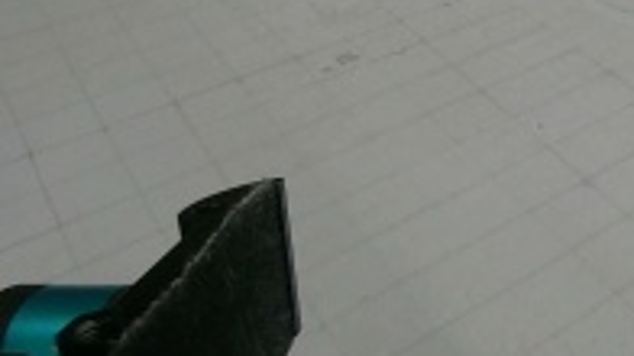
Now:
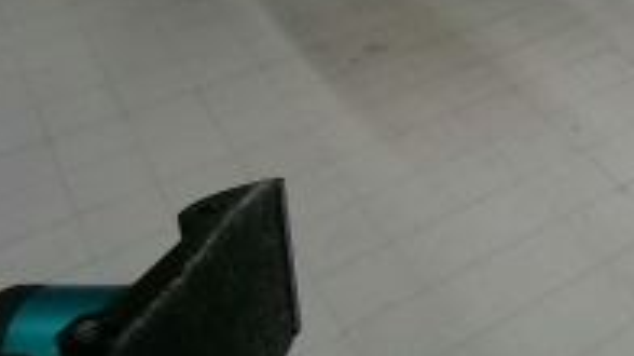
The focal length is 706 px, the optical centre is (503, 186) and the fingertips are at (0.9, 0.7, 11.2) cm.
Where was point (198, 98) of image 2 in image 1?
[176, 110]
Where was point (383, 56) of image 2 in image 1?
[354, 65]
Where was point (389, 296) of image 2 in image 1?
[365, 289]
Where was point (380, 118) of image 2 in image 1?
[353, 123]
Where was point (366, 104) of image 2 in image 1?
[339, 110]
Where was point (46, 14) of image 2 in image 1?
[24, 35]
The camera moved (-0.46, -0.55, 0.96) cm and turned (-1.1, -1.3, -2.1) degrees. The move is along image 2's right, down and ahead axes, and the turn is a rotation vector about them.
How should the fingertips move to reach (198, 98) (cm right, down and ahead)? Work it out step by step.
Same point in image 1: (176, 110)
Lens distortion: small
Without the rotation = (176, 110) rotated by (1.1, 1.3, 2.1) degrees = (198, 86)
Disparity in y = 86 - 98 = -12 px
Pixels from centre = 86 - 186 = -100 px
Depth = (focal length * move down - pixels from centre * move ahead) / disparity = (706 * (-0.55) - (-100) * 0.96) / (-12) = (-388.3 - (-96)) / (-12) = -292.3 / (-12) = 24.4 cm
Right of the camera = (x - centre x) * depth / focal length = (198 - 503) * 24.4 / 706 = -10.5 cm
Down from the camera = (y - centre y) * depth / focal length = (98 - 186) * 24.4 / 706 = -3.0 cm
From the fingertips = (right, down, depth) - fingertips = (-10.5, -3.0, 24.4) - (0.9, 0.7, 11.2) = (-11.4, -3.7, 13.2) cm
Would the fingertips close on that exact spot? no
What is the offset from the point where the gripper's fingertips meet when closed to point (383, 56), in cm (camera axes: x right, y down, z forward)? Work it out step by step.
Same point in image 1: (354, 65)
Lens distortion: small
Without the rotation = (354, 65) rotated by (1.1, 1.3, 2.1) degrees = (375, 46)
Disparity in y = 46 - 56 = -10 px
Pixels from centre = 46 - 186 = -140 px
Depth = (focal length * move down - pixels from centre * move ahead) / disparity = (706 * (-0.55) - (-140) * 0.96) / (-10) = (-388.3 - (-134.4)) / (-10) = -253.9 / (-10) = 25.4 cm
Right of the camera = (x - centre x) * depth / focal length = (383 - 503) * 25.4 / 706 = -4.3 cm
Down from the camera = (y - centre y) * depth / focal length = (56 - 186) * 25.4 / 706 = -4.7 cm
From the fingertips = (right, down, depth) - fingertips = (-4.3, -4.7, 25.4) - (0.9, 0.7, 11.2) = (-5.2, -5.4, 14.2) cm
Would the fingertips close on that exact spot? no
